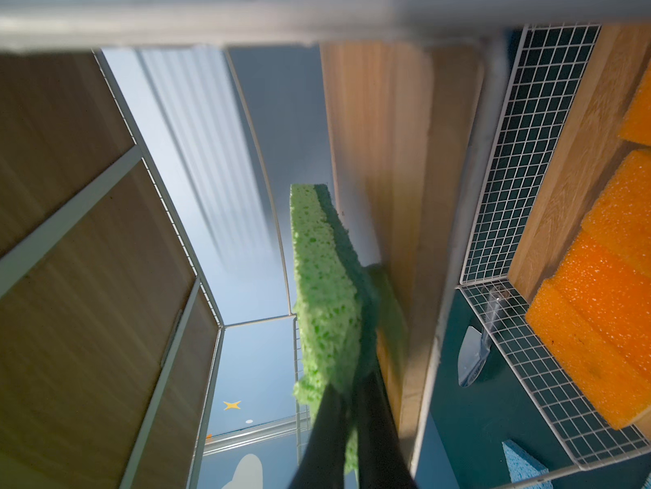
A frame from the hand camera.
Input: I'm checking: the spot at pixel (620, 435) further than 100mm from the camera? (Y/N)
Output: Y
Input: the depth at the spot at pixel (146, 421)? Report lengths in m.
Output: It's 0.203m away.
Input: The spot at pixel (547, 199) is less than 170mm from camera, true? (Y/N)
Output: N
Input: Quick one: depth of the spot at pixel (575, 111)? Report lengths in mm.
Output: Roughly 237mm from the viewpoint.
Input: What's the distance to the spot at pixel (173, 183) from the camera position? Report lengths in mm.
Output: 375mm, roughly.
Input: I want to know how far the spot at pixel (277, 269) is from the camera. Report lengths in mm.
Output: Around 500mm.
